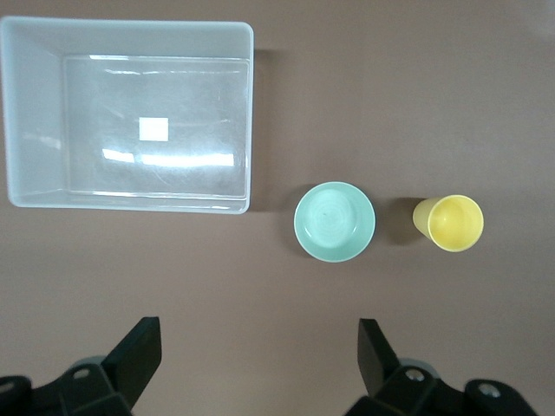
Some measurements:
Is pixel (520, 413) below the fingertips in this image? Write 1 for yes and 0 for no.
1

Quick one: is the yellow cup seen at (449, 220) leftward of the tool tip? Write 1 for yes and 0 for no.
0

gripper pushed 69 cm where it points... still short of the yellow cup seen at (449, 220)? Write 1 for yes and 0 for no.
0

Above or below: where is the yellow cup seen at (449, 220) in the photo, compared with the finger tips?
above

